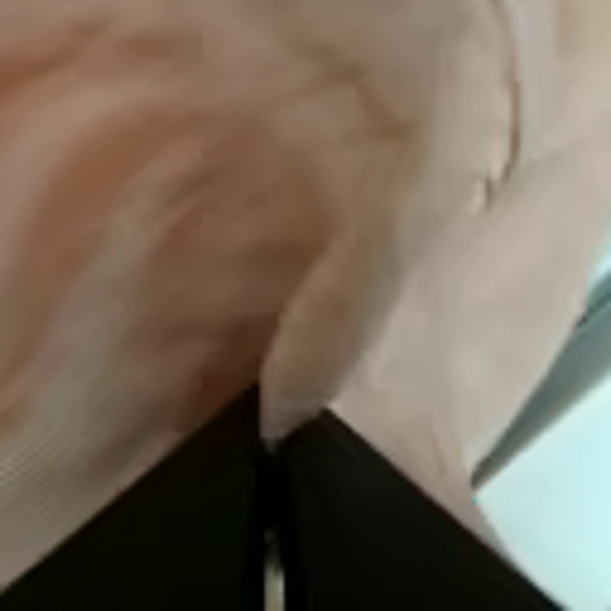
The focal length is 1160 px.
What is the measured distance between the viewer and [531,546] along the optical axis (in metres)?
0.309

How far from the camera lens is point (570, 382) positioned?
0.917 feet

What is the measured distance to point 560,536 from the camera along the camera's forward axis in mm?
309

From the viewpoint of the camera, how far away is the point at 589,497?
0.302 m

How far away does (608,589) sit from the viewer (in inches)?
12.73
